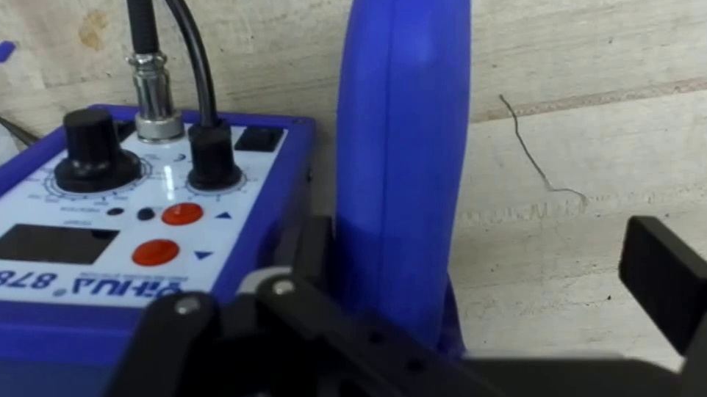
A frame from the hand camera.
[INFO] the black knob at x=90, y=154 or the table at x=685, y=150 farther away: the table
[INFO] less depth (the long handle at x=401, y=128 vs pixel x=701, y=65): the long handle at x=401, y=128
[INFO] depth gap pixel x=512, y=251 vs the machine at x=96, y=326: 0.142 m
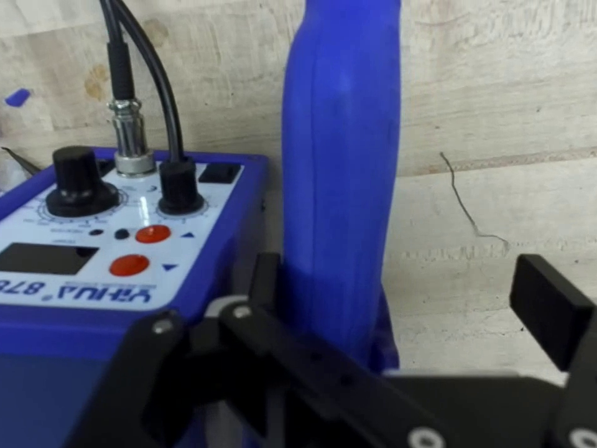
[INFO] pixel x=277, y=77 or the blue hot-air handle at x=341, y=181 farther away: pixel x=277, y=77
[INFO] less depth (pixel x=184, y=236 vs the YIHUA station at x=77, y=289): the YIHUA station at x=77, y=289
[INFO] depth gap pixel x=217, y=118 vs pixel x=379, y=142: 0.100 m
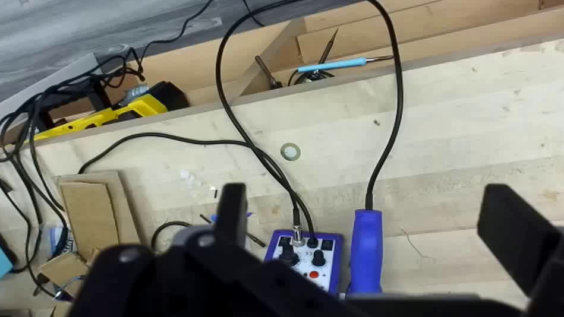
[INFO] pixel x=106, y=284 or pixel x=49, y=211 farther away: pixel x=49, y=211
[INFO] less depth (pixel x=157, y=230 vs pixel x=213, y=144): pixel x=213, y=144
